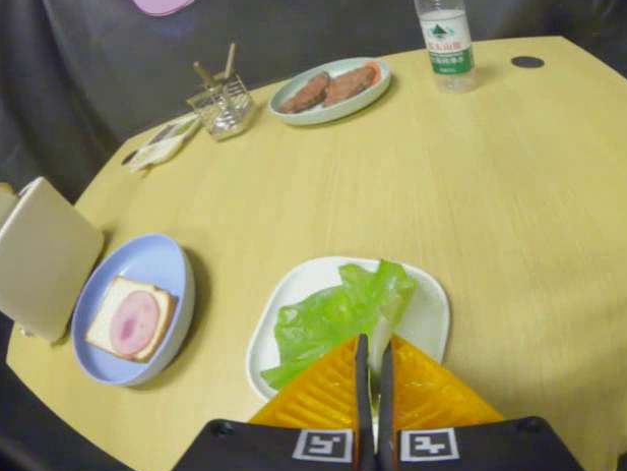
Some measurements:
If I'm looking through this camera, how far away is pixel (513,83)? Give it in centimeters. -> That's 37 cm.
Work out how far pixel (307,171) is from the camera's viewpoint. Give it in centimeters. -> About 40 cm from the camera.
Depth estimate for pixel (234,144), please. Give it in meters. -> 0.54 m or so.
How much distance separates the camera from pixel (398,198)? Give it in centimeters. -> Somewhere near 32 cm.
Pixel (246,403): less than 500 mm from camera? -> Yes.
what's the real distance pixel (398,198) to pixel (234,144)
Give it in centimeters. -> Around 34 cm, point to point.
